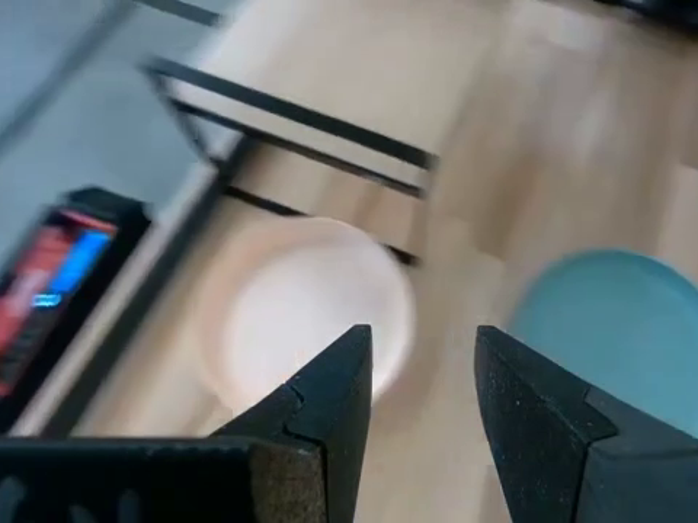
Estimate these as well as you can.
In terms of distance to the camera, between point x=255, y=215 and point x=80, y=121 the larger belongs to point x=80, y=121.
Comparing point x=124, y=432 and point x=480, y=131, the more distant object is point x=480, y=131.
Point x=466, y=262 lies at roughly 43cm from the camera.
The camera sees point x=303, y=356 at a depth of 41cm.
